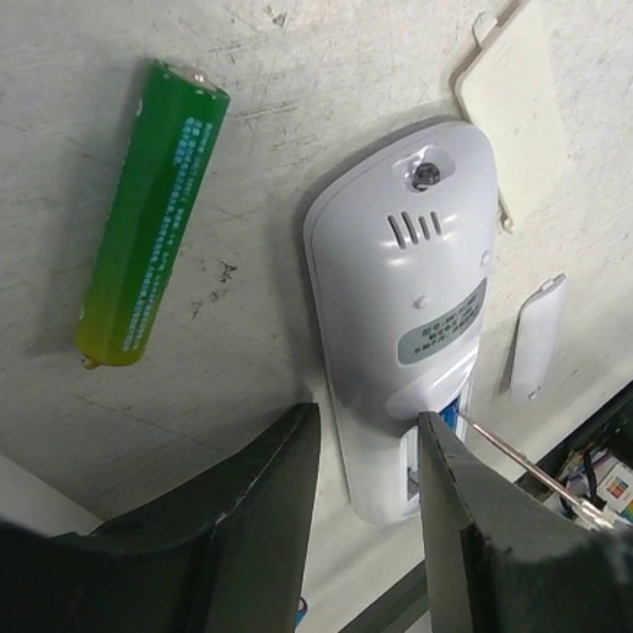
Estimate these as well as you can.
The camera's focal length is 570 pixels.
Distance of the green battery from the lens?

It's roughly 7.1 cm from the lens.

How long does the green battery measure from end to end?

I'd say 4.3 cm.

